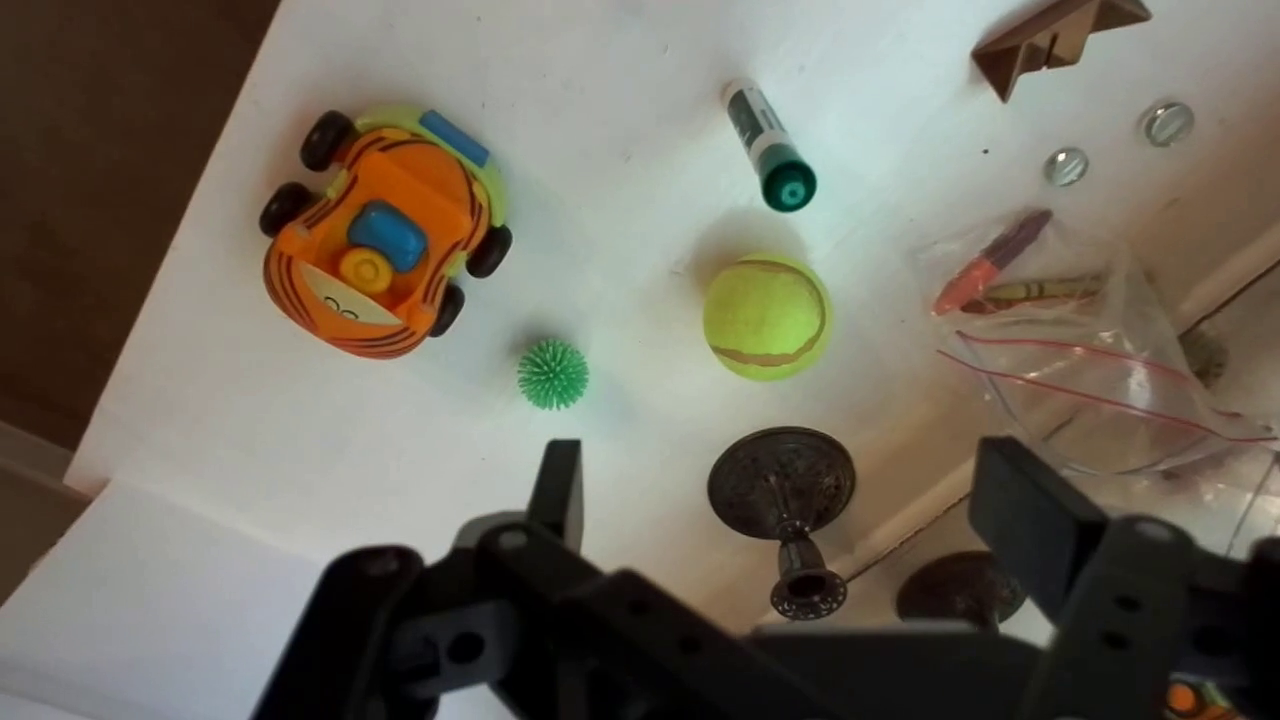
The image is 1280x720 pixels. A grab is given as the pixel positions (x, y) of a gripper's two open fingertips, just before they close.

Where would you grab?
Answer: [[295, 174], [476, 290]]

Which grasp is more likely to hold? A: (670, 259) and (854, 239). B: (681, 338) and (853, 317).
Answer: B

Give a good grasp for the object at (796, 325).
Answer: [[684, 332], [847, 279]]

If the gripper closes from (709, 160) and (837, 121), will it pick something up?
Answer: Yes

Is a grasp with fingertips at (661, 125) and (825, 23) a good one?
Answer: No

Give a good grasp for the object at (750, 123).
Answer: [[724, 189], [828, 130]]

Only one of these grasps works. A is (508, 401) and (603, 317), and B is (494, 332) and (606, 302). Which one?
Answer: A

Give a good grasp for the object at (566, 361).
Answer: [[502, 354], [606, 368]]

